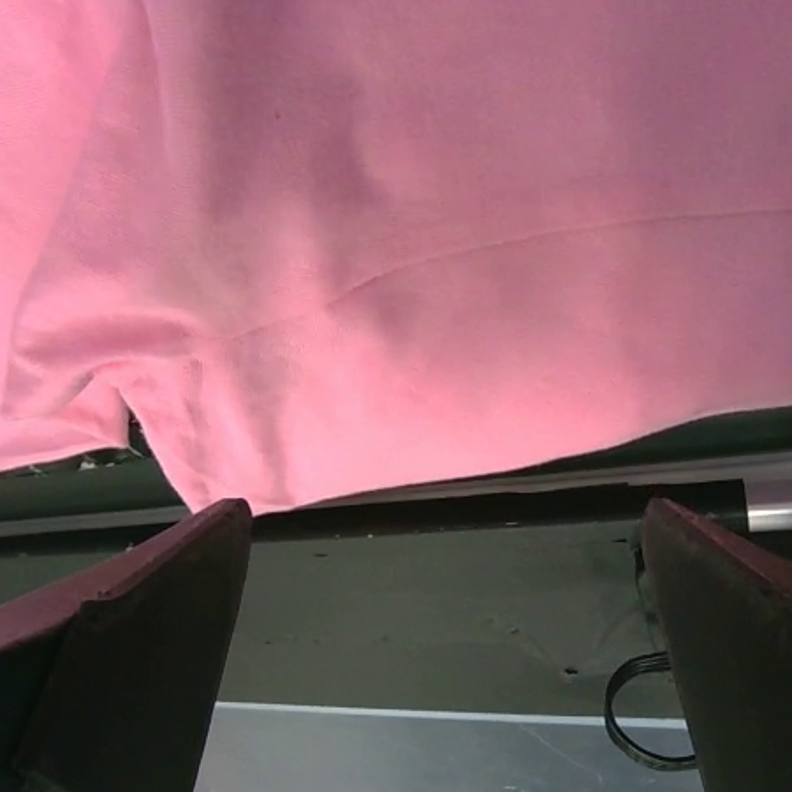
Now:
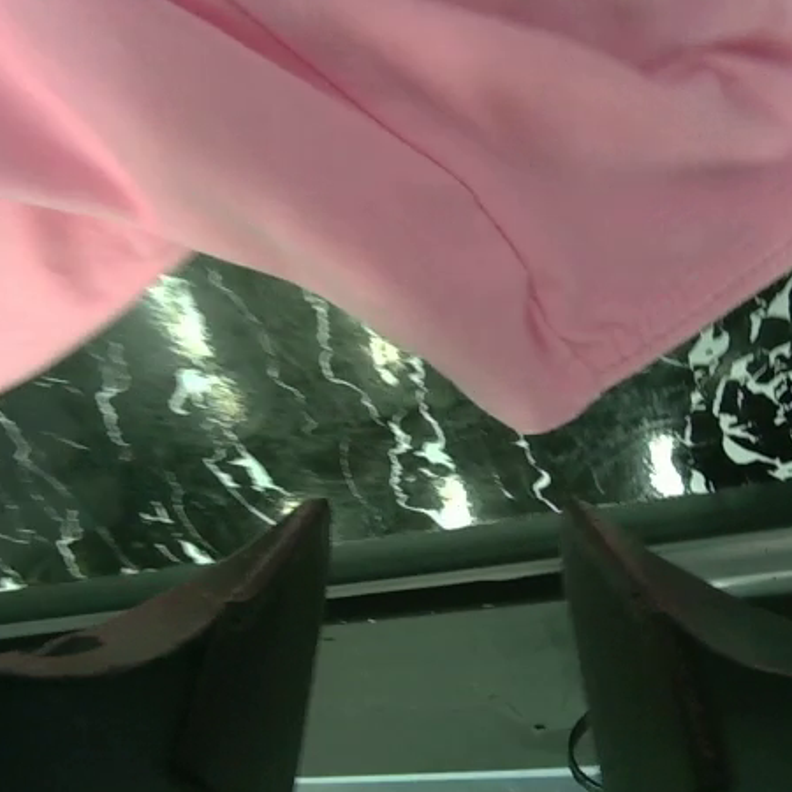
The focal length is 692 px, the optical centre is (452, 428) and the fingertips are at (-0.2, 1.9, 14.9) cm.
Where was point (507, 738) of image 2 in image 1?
[531, 680]
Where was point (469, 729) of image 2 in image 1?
[487, 667]
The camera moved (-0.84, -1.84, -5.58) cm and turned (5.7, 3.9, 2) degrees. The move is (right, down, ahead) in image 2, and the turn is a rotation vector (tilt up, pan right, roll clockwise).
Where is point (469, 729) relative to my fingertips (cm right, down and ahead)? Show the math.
Same point in image 1: (487, 667)
Lens distortion: small
Without the rotation = (487, 667) rotated by (-5.7, -3.9, -2) degrees = (450, 746)
Parallax in x = 450 - 469 = -19 px
Pixels from centre = 450 - 452 = -2 px
Depth = (focal length * move right - pixels from centre * move ahead) / parallax = (692 * (-0.84) - (-2) * (-5.58)) / (-19) = (-581.28 - 11.16) / (-19) = -592.44 / (-19) = 31.2 cm
Right of the camera = (x - centre x) * depth / focal length = (469 - 452) * 31.2 / 692 = 0.8 cm
Down from the camera = (y - centre y) * depth / focal length = (729 - 428) * 31.2 / 692 = 13.6 cm
Offset = (right, down, depth) - fingertips = (0.8, 13.6, 31.2) - (-0.2, 1.9, 14.9) = (1.0, 11.7, 16.3) cm
Is that point where the fingertips would close? no
